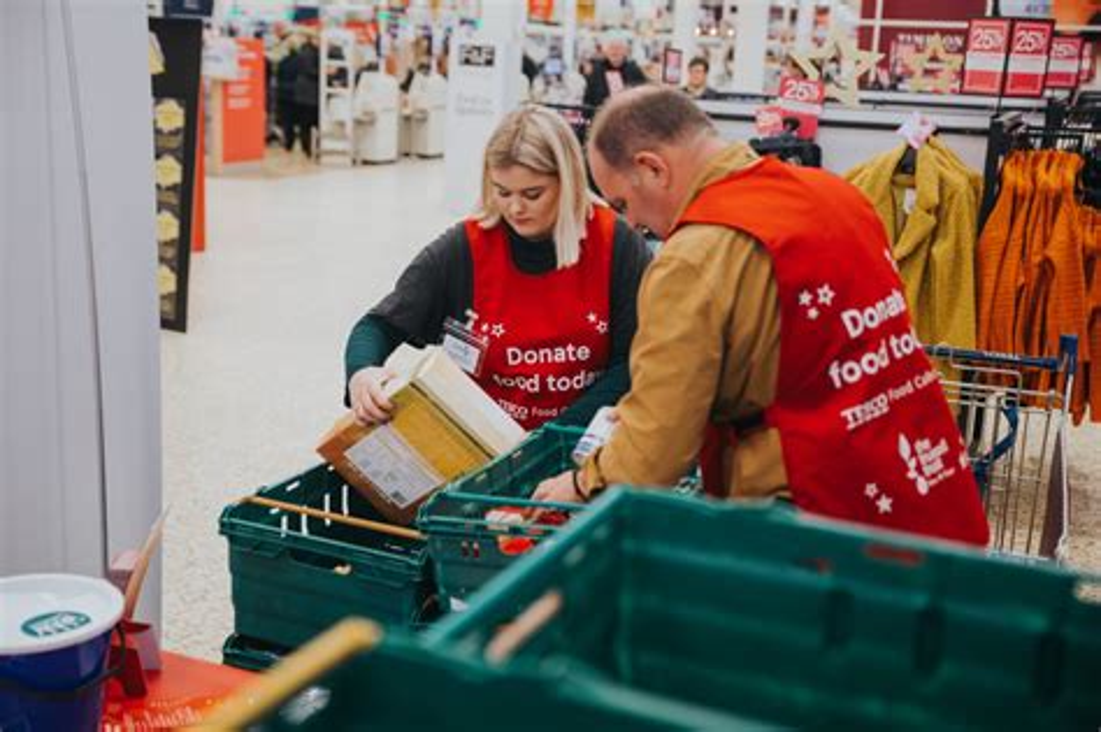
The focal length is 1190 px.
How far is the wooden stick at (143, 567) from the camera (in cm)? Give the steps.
Edge pixels: (160, 512), (122, 620)
Physical span ≈ 20.9 cm
Apparent span = √((160 - 122)² + (620 - 512)²) = 114 px
Distance from the camera = focal length × physical span / apparent span = 1190 × 20.9 / 114 = 218.2 cm
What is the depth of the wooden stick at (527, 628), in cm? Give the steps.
Edge pixels: (486, 658), (561, 595)
Physical span ≈ 7.1 cm
Apparent span = √((561 - 486)² + (658 - 595)²) = 98 px
Distance from the camera = focal length × physical span / apparent span = 1190 × 7.1 / 98 = 86.2 cm
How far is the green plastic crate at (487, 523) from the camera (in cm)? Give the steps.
Edge pixels: (427, 552), (582, 429)
Physical span ≈ 32.3 cm
Apparent span = √((582 - 427)² + (552 - 429)²) = 198 px
Distance from the camera = focal length × physical span / apparent span = 1190 × 32.3 / 198 = 194.1 cm
